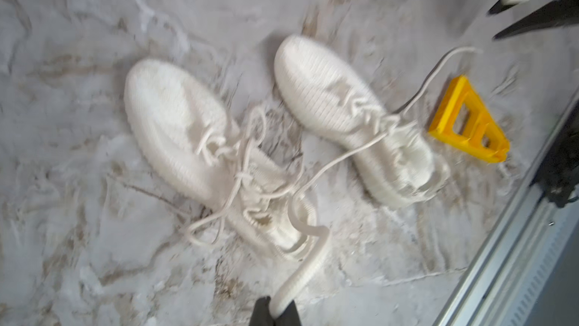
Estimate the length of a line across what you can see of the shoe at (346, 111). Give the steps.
Real size ≈ 23.6 cm
Opposite edges: (280, 44), (431, 197)
Size in pixels = sqrt((431 - 280)^2 + (197 - 44)^2) = 215 px
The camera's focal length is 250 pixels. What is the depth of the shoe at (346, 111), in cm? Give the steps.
Depth = focal length * real size / size in pixels = 250 * 23.6 / 215 = 27.4 cm
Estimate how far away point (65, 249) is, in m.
0.242
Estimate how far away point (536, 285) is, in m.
0.399
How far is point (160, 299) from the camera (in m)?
0.259
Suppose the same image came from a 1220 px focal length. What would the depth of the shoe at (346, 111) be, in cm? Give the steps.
Depth = focal length * real size / size in pixels = 1220 * 23.6 / 215 = 133.9 cm
